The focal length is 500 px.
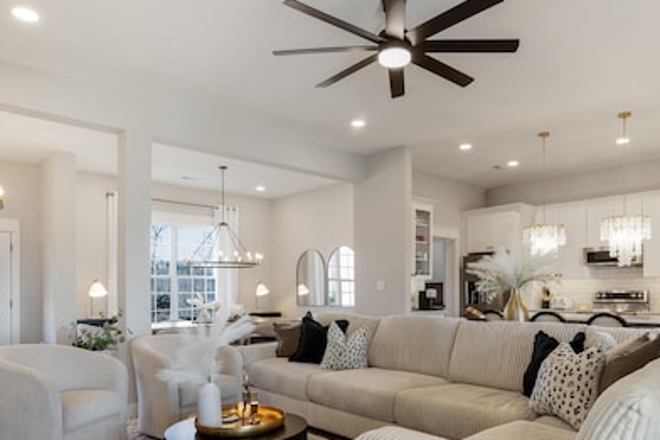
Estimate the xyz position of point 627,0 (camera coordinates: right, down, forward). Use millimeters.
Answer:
(1841, -1339, 3141)

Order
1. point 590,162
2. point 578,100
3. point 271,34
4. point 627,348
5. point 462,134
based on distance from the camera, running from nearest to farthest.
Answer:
point 627,348 → point 271,34 → point 578,100 → point 462,134 → point 590,162

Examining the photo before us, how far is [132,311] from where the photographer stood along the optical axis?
4505mm

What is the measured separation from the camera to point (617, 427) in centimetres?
131

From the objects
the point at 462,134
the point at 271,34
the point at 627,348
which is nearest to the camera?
the point at 627,348

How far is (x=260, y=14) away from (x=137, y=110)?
1.86 metres

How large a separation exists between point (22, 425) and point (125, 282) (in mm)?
1554

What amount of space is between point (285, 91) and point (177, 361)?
111 inches

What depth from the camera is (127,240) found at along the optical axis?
456 cm

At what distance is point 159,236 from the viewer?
8.62m

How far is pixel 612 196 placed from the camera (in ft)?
23.2

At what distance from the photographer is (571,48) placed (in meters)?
3.78

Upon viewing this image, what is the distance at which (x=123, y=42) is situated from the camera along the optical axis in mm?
3928

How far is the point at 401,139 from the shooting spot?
6.11m

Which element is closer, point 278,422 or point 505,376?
point 278,422

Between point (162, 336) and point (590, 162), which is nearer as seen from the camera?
point (162, 336)

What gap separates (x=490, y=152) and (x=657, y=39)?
3.10 meters

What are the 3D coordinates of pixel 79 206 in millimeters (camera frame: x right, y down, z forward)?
(-3574, -153, 7641)

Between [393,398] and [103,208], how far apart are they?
6031 millimetres

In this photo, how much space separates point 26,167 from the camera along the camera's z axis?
7.35 metres

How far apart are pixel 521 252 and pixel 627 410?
2649mm

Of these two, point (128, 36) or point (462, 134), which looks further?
point (462, 134)

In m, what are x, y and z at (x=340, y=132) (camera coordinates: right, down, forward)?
(0.14, -0.97, 5.89)
